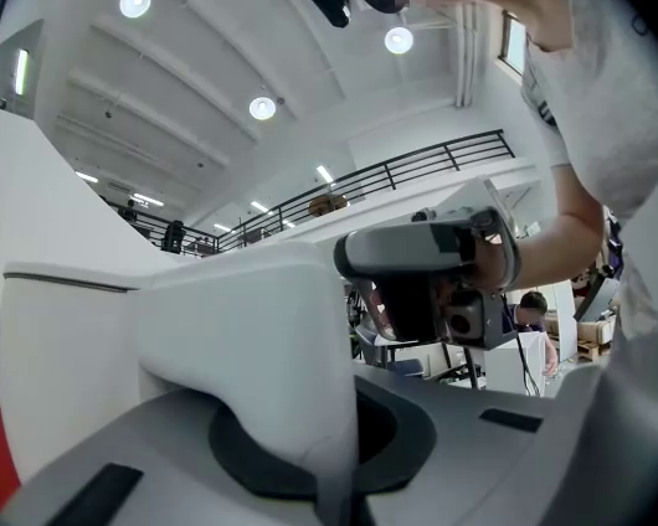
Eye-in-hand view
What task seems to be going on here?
Someone seems to be holding or operating a grey and black handheld device, but the exact task isn't clear.
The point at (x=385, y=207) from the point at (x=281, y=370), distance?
distance from the point at (x=385, y=207) to the point at (x=281, y=370) is roughly 3.50 m
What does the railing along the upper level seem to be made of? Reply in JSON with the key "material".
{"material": "metal"}
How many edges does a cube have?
A cube has 12 edges.
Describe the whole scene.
The view looks up into a bright, white indoor space with a high ceiling, round and strip lights, and an upper level with a dark railing. A large smooth white object sits on a grey surface in the foreground, and a person's arm on the right reaches to a grey and black device. Further back there are another person, some furniture and cables.
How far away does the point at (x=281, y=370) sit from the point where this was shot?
The picture puts the point at (x=281, y=370) at a depth of 0.06 m.
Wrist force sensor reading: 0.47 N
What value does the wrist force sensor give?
The wrist force sensor reads 0.47 N.
